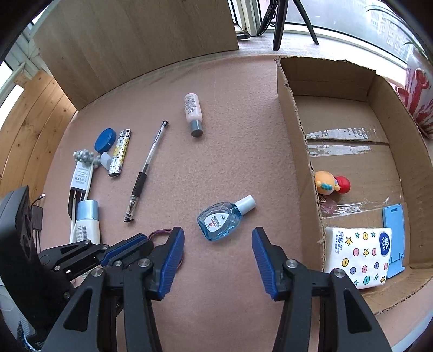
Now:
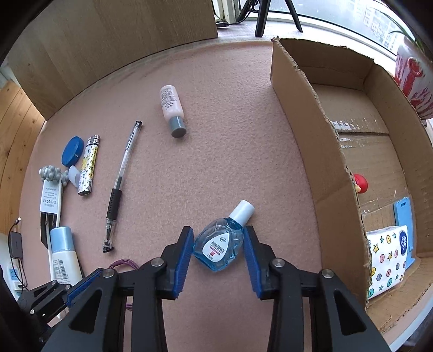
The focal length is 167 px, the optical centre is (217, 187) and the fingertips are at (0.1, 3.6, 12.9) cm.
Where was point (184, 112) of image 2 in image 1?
[203, 116]
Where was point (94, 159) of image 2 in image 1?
[125, 148]
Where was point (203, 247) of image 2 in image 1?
[205, 218]
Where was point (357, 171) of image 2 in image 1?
[345, 174]
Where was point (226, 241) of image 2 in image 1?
[224, 219]
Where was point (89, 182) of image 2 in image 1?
[120, 166]
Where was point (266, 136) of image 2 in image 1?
[266, 140]
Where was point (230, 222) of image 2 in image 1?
[233, 207]
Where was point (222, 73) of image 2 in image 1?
[238, 84]
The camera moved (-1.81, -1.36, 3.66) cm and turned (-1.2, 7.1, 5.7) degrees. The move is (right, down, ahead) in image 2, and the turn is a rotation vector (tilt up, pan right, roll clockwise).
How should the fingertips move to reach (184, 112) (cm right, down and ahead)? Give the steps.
Same point in image 1: (203, 116)
Lens distortion: too large to triangulate
Depth by eye ≈ 17.0 cm
Right of the camera ≈ -3.6 cm
Down from the camera ≈ -8.4 cm
Offset = (right, down, depth) − fingertips = (-3.6, -8.4, 17.0) − (0.1, 3.6, 12.9) = (-3.7, -12.0, 4.1) cm
Between the fingers? no
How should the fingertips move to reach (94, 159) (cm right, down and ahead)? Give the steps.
Same point in image 1: (125, 148)
Lens distortion: too large to triangulate
Depth by eye ≈ 16.8 cm
Right of the camera ≈ -15.6 cm
Down from the camera ≈ -3.6 cm
Offset = (right, down, depth) − fingertips = (-15.6, -3.6, 16.8) − (0.1, 3.6, 12.9) = (-15.7, -7.2, 3.9) cm
Between the fingers? no
